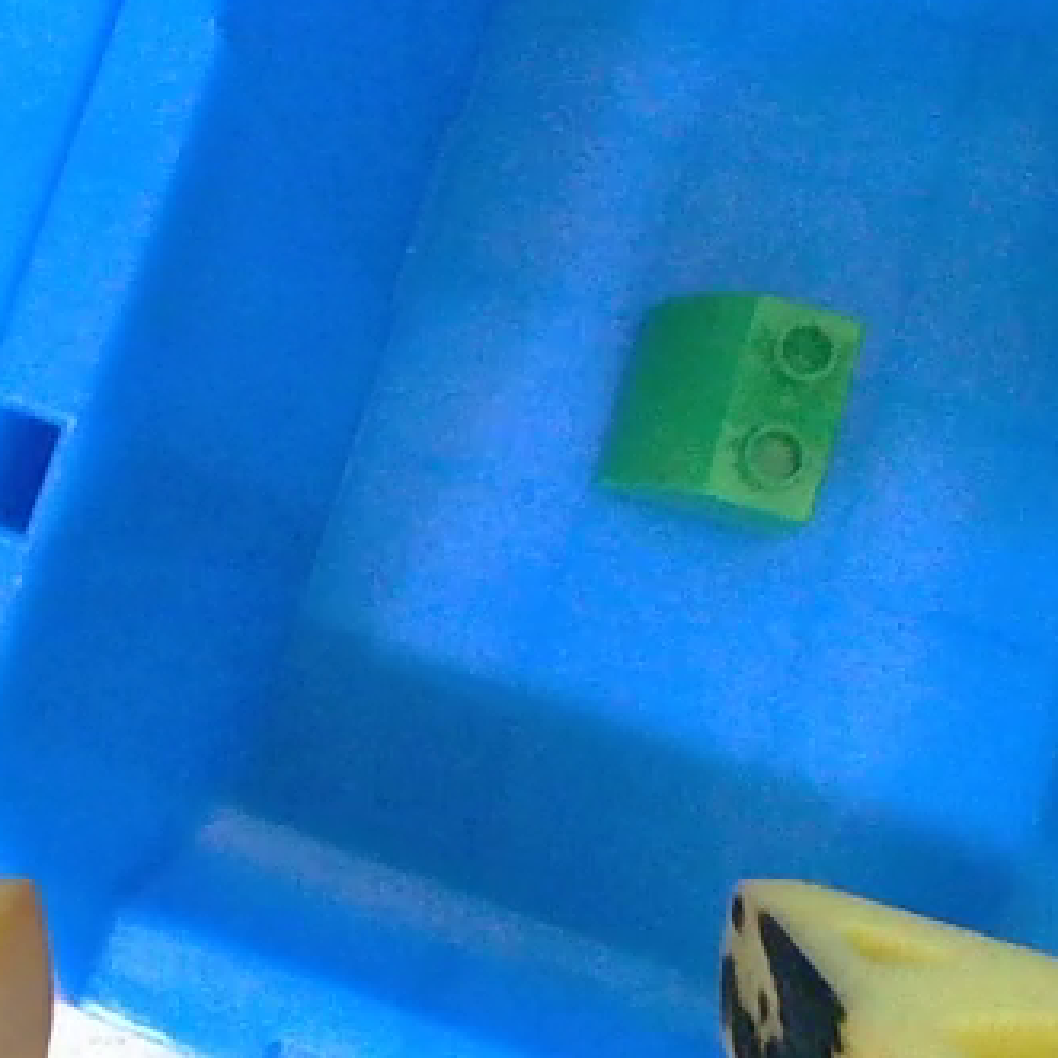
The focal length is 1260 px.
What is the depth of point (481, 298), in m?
0.22
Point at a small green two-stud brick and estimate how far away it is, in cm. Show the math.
Location: (733, 410)
Opposite edges: (706, 505), (758, 295)
Size in the image = √((758 − 706)² + (505 − 295)²) = 216 px
Real size ≈ 3.2 cm
Depth = focal length × real size ÷ size in the image = 1260 × 3.2 ÷ 216 = 18.7 cm
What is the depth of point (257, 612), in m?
0.20
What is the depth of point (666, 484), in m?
0.19
